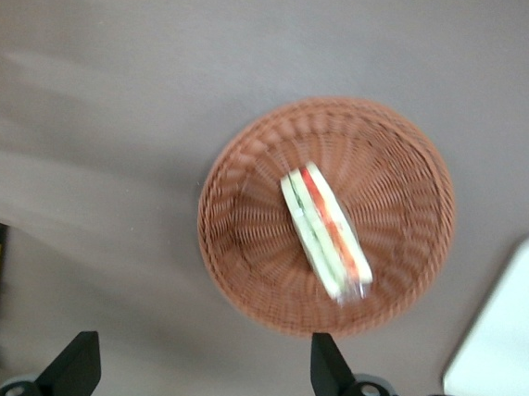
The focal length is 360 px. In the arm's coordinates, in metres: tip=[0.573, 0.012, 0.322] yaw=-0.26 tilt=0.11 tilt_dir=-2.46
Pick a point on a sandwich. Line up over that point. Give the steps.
Sandwich: at (325, 231)
Going straight down, the gripper lands at: (239, 202)
Error right in the image ~ 0.094 m
Error up in the image ~ -0.015 m
Image right, in the arm's axes = (cos(yaw), sin(yaw)) = (cos(-0.26), sin(-0.26)) = (0.966, -0.257)
Image up, in the arm's axes = (-sin(yaw), cos(yaw)) = (0.257, 0.966)
Move = error right * image right + error up * image up = 0.094 * (0.966, -0.257) + (-0.015) * (0.257, 0.966) = (0.087, -0.039) m
Target = tip + move = (0.573, 0.012) + (0.087, -0.039) = (0.660, -0.027) m
Length of the move = sqrt(0.087**2 + (-0.039)**2) = 0.095 m
Lined up before the move (within 0.02 m)? 0.095 >= 0.02, so no
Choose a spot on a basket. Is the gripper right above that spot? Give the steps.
Basket: at (233, 264)
Going straight down, the gripper lands at: (239, 202)
Error right in the image ~ -0.010 m
Error up in the image ~ -0.079 m
Image right, in the arm's axes = (cos(yaw), sin(yaw)) = (cos(-0.26), sin(-0.26)) = (0.966, -0.257)
Image up, in the arm's axes = (-sin(yaw), cos(yaw)) = (0.257, 0.966)
Move = error right * image right + error up * image up = -0.010 * (0.966, -0.257) + (-0.079) * (0.257, 0.966) = (-0.030, -0.074) m
Target = tip + move = (0.573, 0.012) + (-0.030, -0.074) = (0.543, -0.062) m
Length of the move = sqrt((-0.030)**2 + (-0.074)**2) = 0.080 m
Lined up (within 0.02 m)? 0.080 >= 0.02, so no
